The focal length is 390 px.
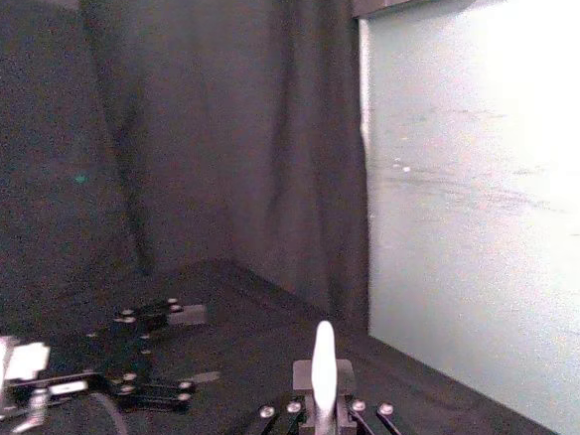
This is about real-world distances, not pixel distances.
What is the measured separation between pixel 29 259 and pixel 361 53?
2.392 feet

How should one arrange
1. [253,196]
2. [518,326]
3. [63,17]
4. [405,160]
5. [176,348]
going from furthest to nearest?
[253,196] > [405,160] > [518,326] > [63,17] > [176,348]

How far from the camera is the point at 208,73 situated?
0.739 metres

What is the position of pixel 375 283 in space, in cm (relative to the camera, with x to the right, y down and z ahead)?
(20.3, 15.6, 91.7)

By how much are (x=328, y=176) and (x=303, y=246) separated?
0.560 ft

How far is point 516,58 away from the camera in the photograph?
591mm

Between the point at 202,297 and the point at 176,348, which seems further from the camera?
the point at 202,297

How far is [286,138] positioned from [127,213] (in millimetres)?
348

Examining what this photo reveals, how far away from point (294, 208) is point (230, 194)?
14.3cm

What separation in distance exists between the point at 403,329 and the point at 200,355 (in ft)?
1.740

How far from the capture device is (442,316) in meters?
0.788

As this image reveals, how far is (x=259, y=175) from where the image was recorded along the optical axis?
0.832m

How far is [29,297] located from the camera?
0.677 m

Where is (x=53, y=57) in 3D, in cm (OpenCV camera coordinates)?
(-36.9, -25.0, 61.5)

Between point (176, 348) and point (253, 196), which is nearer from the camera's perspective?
point (176, 348)

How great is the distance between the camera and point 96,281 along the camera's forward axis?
735 millimetres

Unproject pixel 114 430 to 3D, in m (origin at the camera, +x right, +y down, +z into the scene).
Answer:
(-0.177, 0.215, 0.389)

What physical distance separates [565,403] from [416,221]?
15.61 inches

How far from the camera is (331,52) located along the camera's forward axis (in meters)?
0.785

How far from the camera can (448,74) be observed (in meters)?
0.682

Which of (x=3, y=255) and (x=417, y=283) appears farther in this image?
(x=417, y=283)

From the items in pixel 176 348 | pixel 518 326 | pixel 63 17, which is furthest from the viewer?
pixel 518 326

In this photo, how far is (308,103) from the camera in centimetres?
81.2
